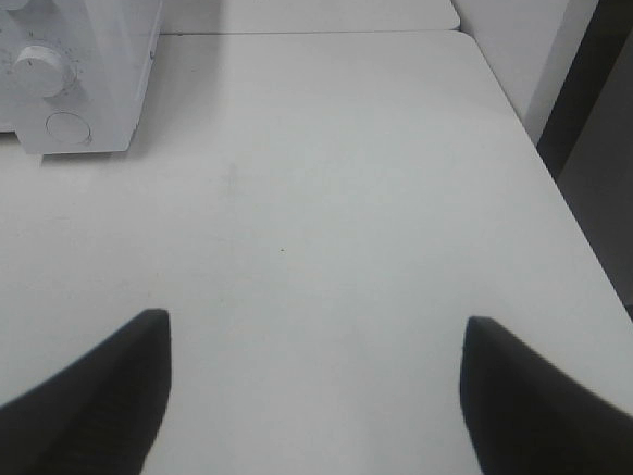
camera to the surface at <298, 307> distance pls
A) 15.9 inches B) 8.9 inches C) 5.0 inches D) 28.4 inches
A
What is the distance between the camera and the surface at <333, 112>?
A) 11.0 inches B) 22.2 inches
B
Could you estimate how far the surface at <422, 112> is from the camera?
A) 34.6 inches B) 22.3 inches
B
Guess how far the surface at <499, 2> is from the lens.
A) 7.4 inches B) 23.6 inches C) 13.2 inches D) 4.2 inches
B
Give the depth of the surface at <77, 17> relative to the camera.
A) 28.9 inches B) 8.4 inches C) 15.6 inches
C
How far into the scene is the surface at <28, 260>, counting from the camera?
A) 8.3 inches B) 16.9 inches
B
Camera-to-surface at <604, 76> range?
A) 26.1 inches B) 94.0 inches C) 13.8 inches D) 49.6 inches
D
